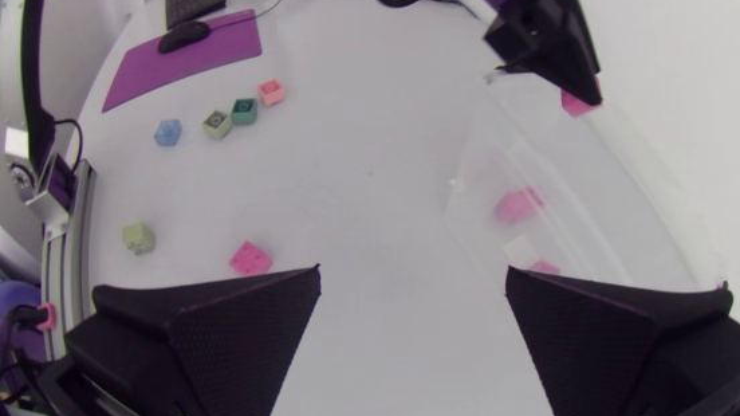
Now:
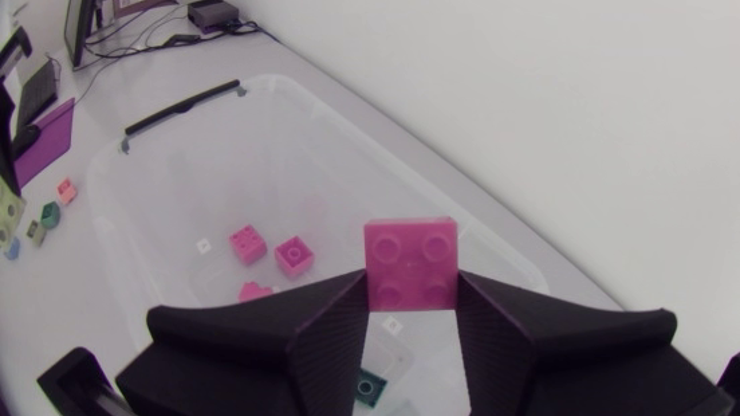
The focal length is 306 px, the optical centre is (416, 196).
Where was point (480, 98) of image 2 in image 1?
[665, 129]
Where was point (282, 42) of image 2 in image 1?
[480, 19]
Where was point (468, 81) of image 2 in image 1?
[660, 113]
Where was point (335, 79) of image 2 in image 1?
hidden
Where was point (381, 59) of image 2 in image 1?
hidden
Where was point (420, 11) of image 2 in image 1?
[634, 44]
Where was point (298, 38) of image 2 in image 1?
hidden
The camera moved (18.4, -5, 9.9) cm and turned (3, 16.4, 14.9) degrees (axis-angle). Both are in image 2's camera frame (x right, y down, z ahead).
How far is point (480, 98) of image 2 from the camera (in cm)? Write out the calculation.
In image 1: (665, 129)
Lens distortion: too large to triangulate
Estimated depth ~ 42.5 cm
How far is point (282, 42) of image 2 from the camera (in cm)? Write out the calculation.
In image 1: (480, 19)
Lens distortion: too large to triangulate
Estimated depth ~ 65.1 cm
